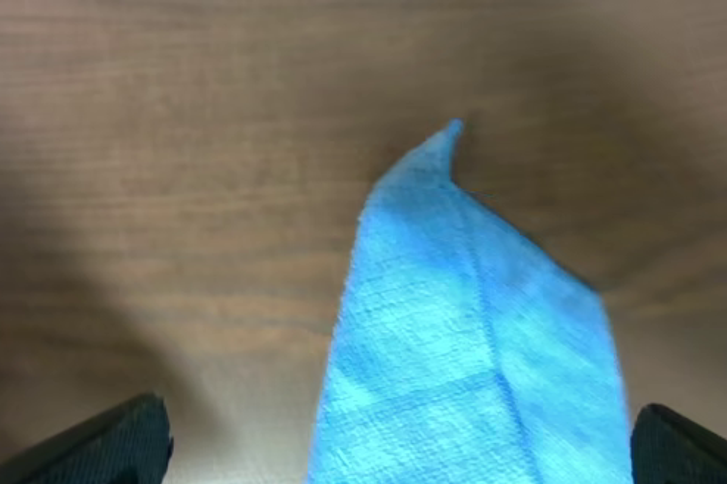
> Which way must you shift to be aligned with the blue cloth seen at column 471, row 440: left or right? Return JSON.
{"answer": "right"}
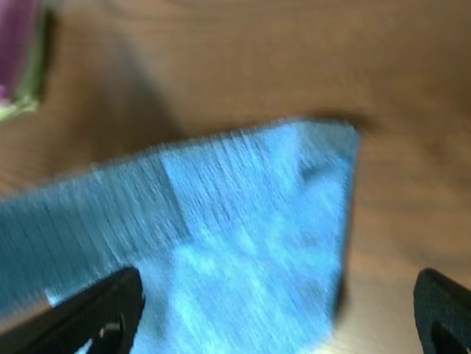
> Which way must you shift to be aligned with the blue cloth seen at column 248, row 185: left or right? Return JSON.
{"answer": "left"}
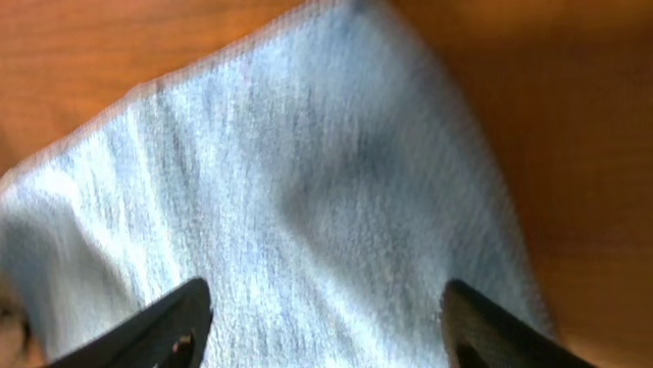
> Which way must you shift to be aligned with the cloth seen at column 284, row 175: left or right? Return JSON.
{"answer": "left"}
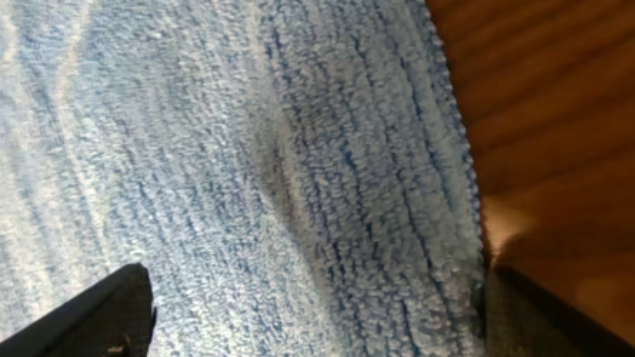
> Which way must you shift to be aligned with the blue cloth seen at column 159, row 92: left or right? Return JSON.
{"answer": "left"}
